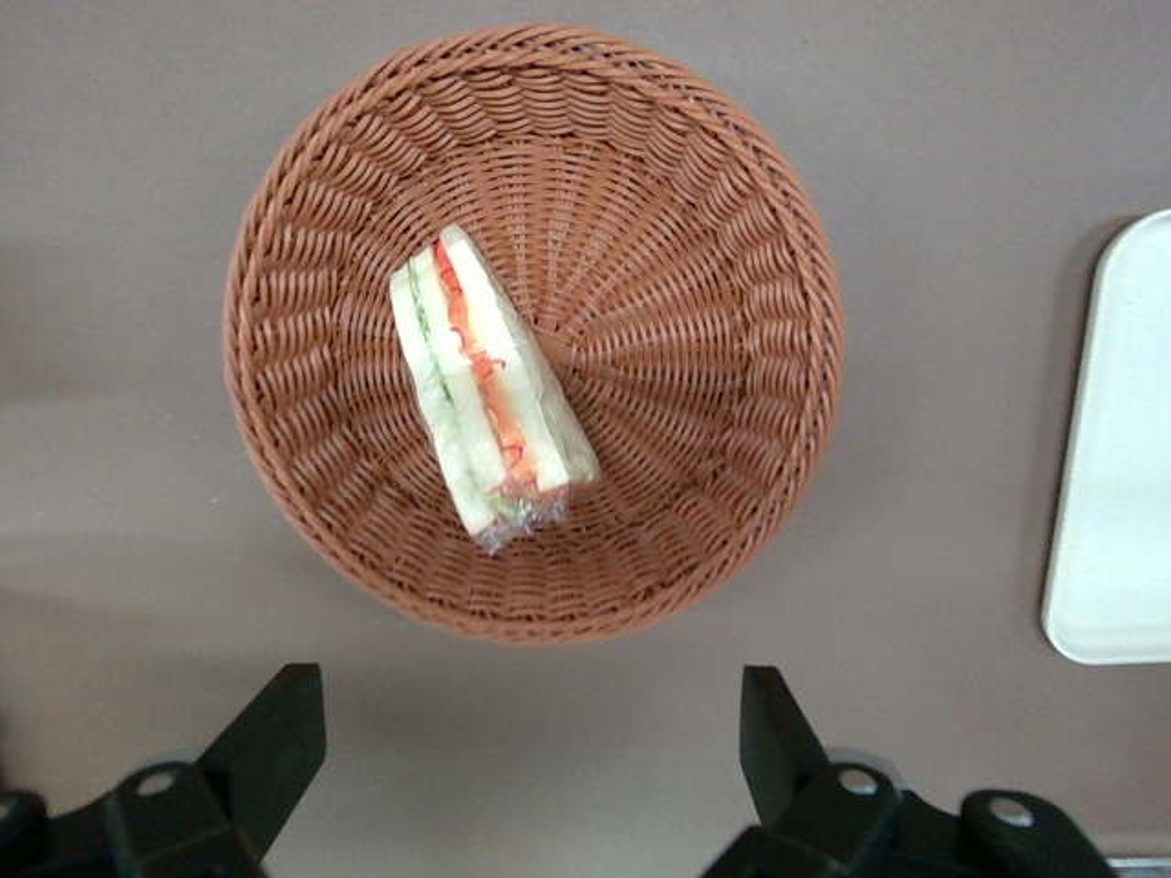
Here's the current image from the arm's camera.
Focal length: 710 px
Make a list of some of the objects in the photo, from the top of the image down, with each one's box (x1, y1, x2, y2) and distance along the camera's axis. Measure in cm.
1. brown wicker basket: [225, 26, 842, 644], 36.0 cm
2. white plastic tray: [1043, 210, 1171, 664], 43.0 cm
3. wrapped sandwich: [390, 225, 600, 554], 27.9 cm

